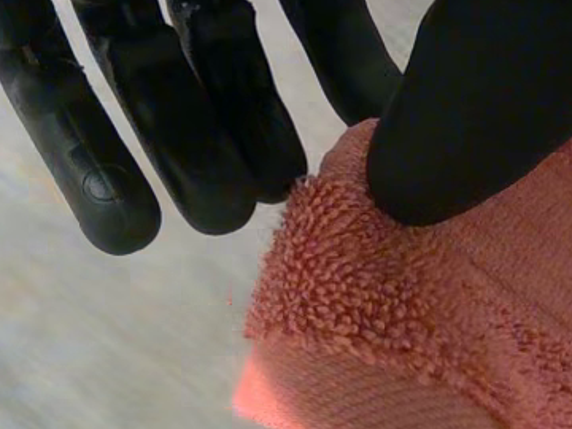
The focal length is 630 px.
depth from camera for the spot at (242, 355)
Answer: 53.9 centimetres.
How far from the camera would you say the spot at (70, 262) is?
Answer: 54.3 centimetres.
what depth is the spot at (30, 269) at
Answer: 54.2 centimetres.
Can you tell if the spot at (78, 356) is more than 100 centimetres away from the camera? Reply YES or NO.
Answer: NO.
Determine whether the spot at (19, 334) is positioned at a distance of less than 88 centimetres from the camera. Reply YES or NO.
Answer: YES.
